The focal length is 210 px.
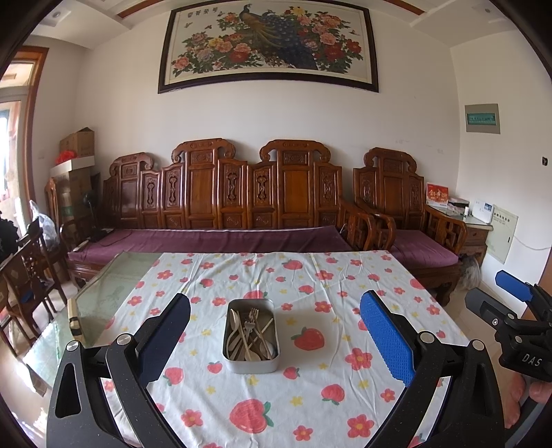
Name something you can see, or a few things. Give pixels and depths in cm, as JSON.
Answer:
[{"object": "strawberry tablecloth", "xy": [310, 396], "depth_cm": 33.8}]

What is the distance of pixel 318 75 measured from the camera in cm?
127.2

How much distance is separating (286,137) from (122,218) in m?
1.559

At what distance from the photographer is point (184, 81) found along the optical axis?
126.0cm

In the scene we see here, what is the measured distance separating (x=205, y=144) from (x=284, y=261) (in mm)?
1132

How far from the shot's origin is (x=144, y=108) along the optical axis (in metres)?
1.327

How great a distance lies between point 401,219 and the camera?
1546mm

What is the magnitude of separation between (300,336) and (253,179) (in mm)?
1232

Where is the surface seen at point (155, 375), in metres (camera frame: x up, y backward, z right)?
(-0.059, -0.064, -0.051)

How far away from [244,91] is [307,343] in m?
1.645

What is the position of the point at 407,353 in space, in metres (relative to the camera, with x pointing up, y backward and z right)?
(-0.046, -0.061, 0.051)

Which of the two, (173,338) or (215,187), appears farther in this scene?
(215,187)

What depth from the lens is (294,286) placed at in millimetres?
713

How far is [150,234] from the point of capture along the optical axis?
1401 millimetres

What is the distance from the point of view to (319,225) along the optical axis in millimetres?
1566

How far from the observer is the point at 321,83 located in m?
1.313

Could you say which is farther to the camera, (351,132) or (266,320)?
(351,132)

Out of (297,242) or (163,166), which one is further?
(163,166)
